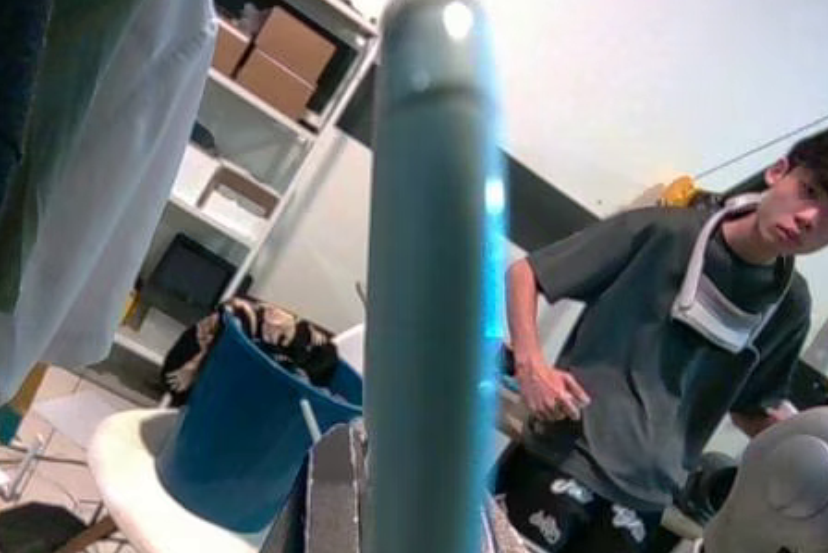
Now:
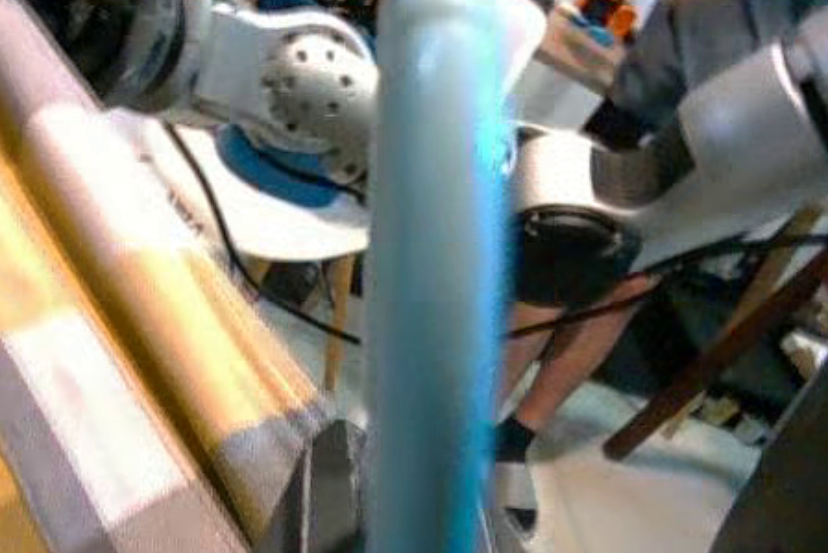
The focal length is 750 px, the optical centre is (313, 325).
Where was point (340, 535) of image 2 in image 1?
on the gripper
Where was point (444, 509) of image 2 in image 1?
on the gripper
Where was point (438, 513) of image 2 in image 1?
on the gripper
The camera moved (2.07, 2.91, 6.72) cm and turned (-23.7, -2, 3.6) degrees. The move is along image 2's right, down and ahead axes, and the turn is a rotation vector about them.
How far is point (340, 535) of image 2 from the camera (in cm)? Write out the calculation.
Same point in image 1: it moves with the camera, so can't triangulate
Depth by eye ≈ 7.8 cm
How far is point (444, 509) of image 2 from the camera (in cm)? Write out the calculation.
Same point in image 1: it moves with the camera, so can't triangulate
Depth by eye ≈ 5.2 cm
